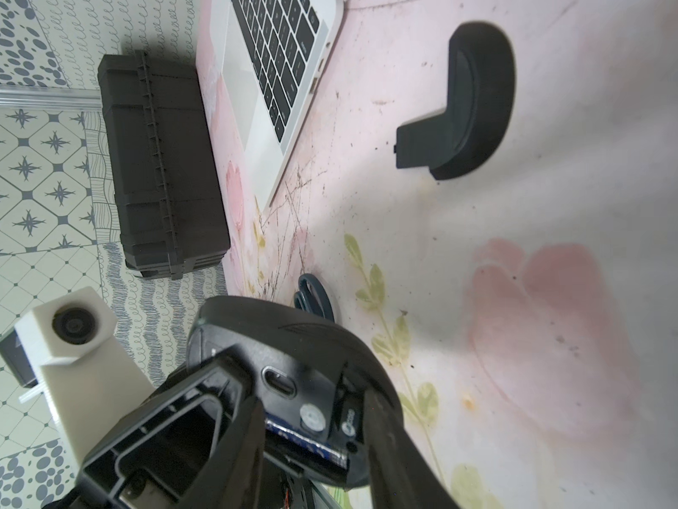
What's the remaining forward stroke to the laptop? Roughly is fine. About 238 mm.
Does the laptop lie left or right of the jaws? left
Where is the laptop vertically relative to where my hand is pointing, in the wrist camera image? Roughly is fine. The laptop is 131 mm up.
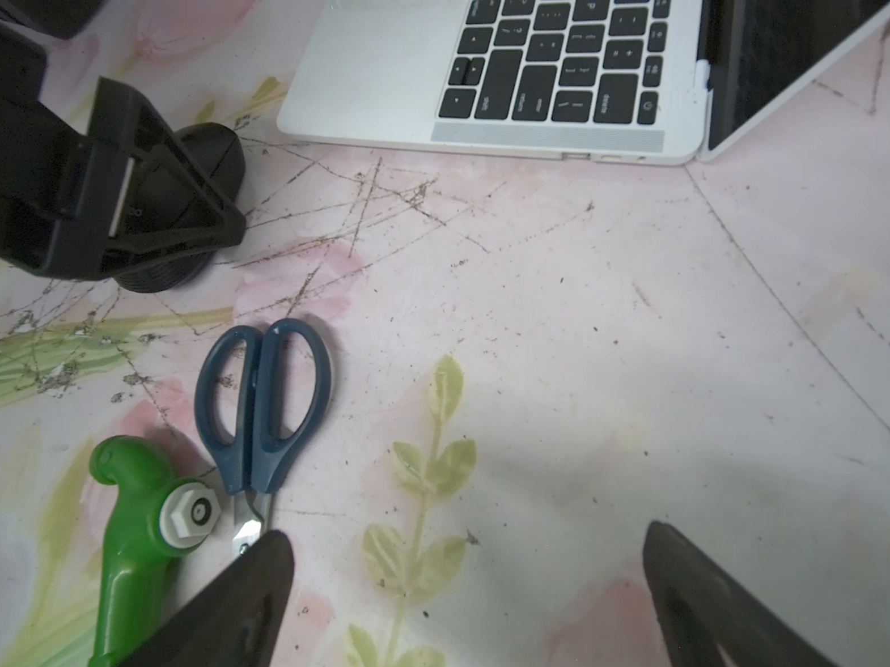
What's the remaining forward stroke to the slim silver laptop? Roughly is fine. About 143 mm.
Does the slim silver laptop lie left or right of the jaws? right
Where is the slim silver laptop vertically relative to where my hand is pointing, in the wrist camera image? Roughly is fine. The slim silver laptop is 106 mm up.
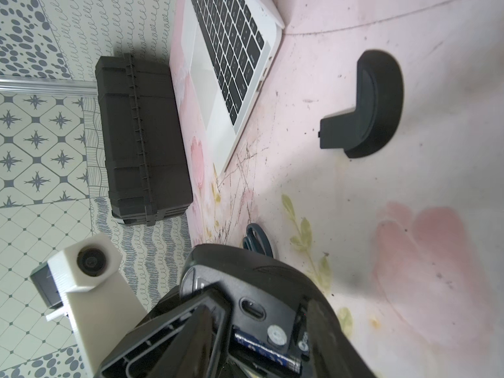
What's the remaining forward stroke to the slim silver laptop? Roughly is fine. About 238 mm.
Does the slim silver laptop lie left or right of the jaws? left
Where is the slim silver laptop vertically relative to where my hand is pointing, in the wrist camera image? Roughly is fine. The slim silver laptop is 129 mm up.
